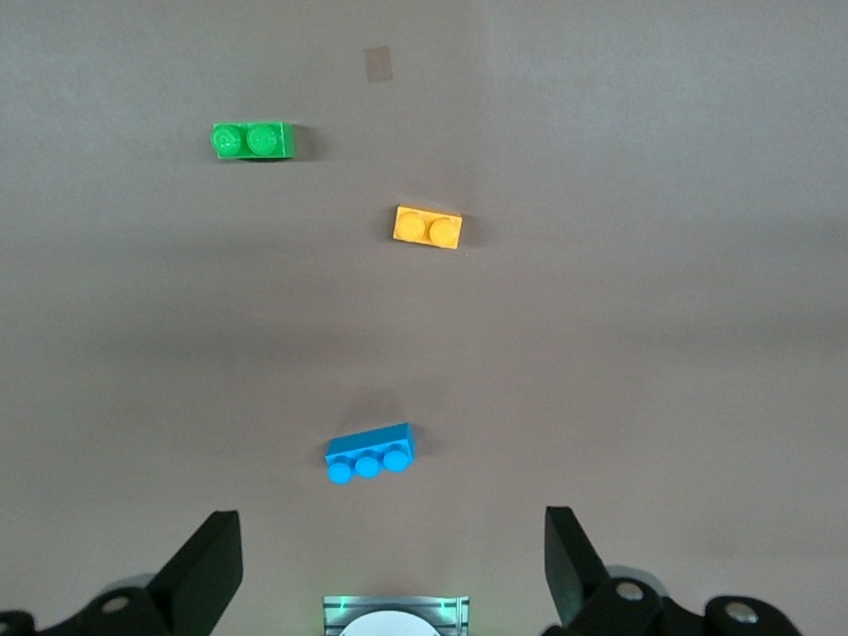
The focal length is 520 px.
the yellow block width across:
1.3 inches
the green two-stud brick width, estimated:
1.2 inches
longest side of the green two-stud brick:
2.8 inches
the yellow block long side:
2.4 inches
